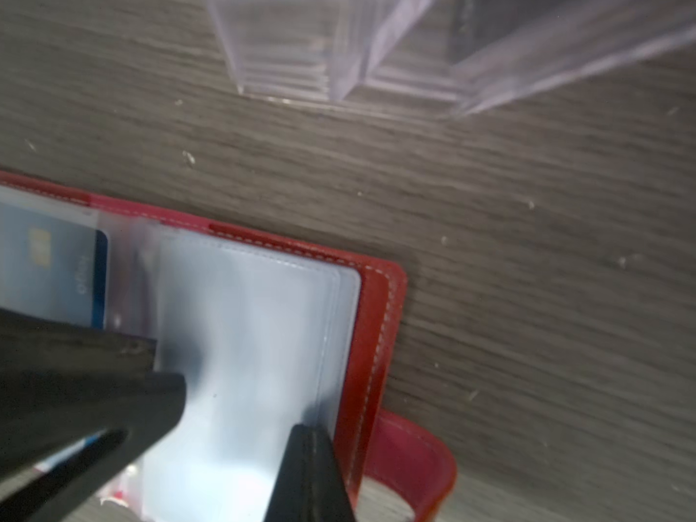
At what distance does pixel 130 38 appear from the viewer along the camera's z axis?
0.292 ft

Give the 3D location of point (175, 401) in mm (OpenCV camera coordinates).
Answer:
(-48, 36, 87)

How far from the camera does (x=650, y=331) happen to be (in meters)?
0.09

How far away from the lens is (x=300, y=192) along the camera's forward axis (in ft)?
0.30

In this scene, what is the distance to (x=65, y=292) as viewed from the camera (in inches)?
3.74

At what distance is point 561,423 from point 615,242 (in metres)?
0.04

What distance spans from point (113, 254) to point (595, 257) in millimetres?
129

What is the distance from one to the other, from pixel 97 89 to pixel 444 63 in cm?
10.1

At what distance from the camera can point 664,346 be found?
0.09 meters

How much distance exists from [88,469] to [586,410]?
12.0 centimetres

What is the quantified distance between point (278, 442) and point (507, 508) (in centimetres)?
6.6

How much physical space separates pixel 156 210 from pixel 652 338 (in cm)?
13.5

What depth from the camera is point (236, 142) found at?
0.296 ft

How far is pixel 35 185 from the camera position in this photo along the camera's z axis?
0.331ft

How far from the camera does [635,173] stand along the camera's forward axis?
0.266 ft

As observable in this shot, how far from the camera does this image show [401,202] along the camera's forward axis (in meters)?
0.09

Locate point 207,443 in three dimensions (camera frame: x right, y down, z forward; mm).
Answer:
(-44, 53, 98)

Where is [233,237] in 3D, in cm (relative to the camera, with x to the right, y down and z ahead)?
(-3.4, -0.7, 9.3)
